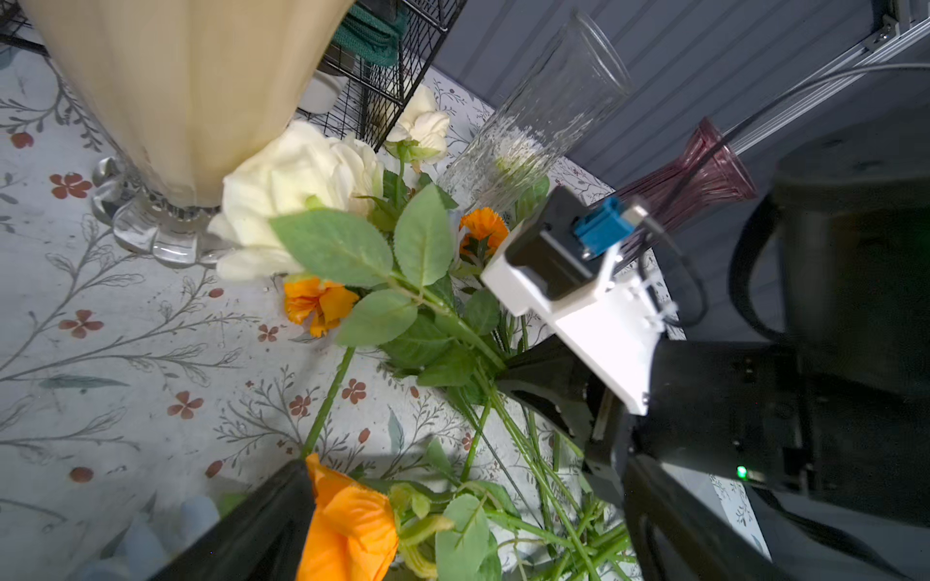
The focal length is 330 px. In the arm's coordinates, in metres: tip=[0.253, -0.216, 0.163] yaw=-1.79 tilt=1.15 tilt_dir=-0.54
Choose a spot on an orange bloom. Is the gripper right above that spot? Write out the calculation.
Orange bloom: at (352, 527)
Spot straight below the gripper: (357, 490)
Offset right in the image ≈ -0.001 m
Offset up in the image ≈ -0.014 m
Image right, in the arm's axes = (cos(yaw), sin(yaw)) = (cos(-1.79), sin(-1.79)) = (-0.217, -0.976)
Image up, in the arm's axes = (-sin(yaw), cos(yaw)) = (0.976, -0.217)
Move = offset right · image right + offset up · image up = -0.001 · (-0.217, -0.976) + (-0.014) · (0.976, -0.217) = (-0.013, 0.004) m
Target = tip + move = (0.253, -0.216) + (-0.013, 0.004) = (0.240, -0.212) m
Length of the move = √((-0.013)² + 0.004²) = 0.014 m
Lined up (within 0.02 m)? 0.014 < 0.02, so yes
